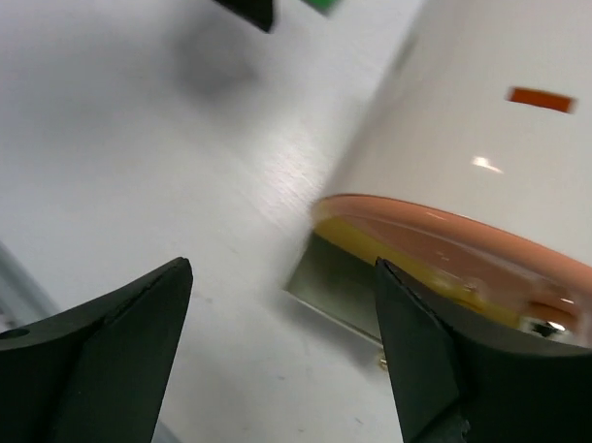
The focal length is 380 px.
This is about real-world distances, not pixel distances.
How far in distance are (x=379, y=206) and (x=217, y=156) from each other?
25.5 centimetres

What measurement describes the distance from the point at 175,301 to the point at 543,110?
153 mm

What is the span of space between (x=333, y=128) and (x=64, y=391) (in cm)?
35.7

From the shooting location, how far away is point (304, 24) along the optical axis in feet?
1.334

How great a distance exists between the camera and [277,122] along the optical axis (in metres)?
0.391

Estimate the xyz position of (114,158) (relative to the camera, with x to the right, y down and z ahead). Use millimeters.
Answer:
(-182, -63, 380)

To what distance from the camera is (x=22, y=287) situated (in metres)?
0.361

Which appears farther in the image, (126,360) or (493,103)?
(493,103)

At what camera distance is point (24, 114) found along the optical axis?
38.2cm

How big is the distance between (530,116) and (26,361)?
0.167 meters

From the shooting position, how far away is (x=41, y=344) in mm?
65

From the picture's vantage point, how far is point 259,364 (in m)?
0.360

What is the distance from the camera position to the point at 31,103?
15.11 inches

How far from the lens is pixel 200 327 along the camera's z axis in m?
0.362

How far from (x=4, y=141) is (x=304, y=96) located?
304 millimetres

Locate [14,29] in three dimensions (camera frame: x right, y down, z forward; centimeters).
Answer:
(-29.1, -19.9, 39.3)

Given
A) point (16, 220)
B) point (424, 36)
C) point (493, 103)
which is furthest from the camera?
point (16, 220)

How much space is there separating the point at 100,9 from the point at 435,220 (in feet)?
1.396

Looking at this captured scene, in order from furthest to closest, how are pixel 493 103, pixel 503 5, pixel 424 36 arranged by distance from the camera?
pixel 424 36 > pixel 503 5 > pixel 493 103

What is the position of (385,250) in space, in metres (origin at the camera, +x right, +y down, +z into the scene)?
(0.052, 0.017, 0.221)

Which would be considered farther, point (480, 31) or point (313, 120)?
point (313, 120)

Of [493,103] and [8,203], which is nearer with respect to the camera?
[493,103]

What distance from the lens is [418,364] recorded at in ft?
0.318
